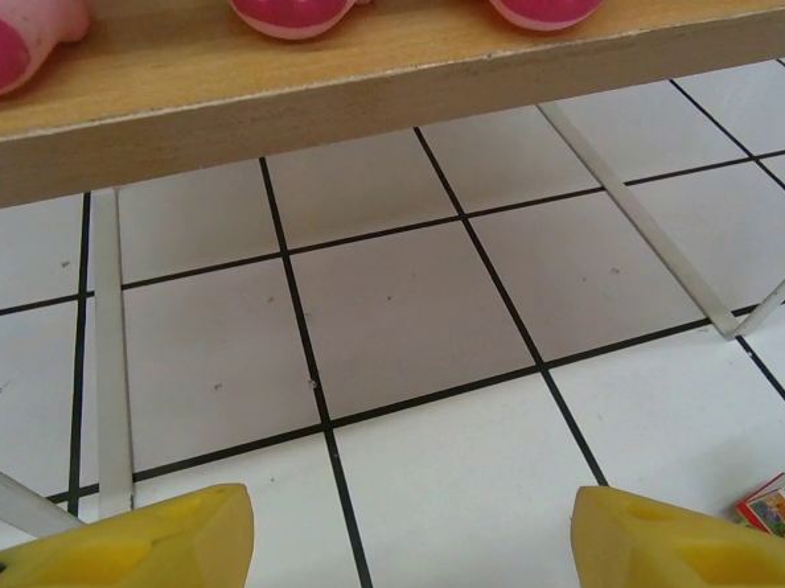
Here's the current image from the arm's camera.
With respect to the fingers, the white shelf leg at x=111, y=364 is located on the left.
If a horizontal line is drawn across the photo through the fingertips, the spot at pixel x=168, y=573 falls below it.
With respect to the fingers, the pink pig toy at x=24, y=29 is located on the left.
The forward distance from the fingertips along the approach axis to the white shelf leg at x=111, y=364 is 12.9 centimeters.
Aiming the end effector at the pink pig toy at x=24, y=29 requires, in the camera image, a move up.
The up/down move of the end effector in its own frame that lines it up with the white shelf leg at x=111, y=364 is 4.8 centimeters down.
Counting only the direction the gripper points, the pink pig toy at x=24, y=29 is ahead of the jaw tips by 0.9 centimeters.
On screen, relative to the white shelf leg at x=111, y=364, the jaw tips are lower.
